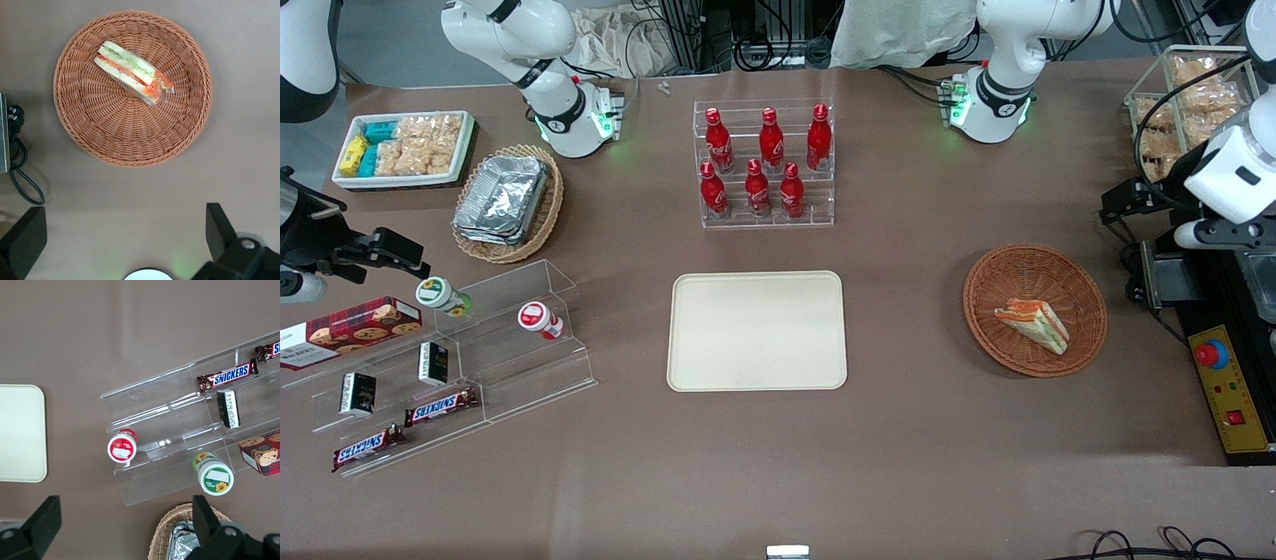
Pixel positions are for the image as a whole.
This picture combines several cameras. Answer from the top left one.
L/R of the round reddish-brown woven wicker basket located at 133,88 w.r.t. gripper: Left.
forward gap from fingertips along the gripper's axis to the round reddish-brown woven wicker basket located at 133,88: 30.5cm.
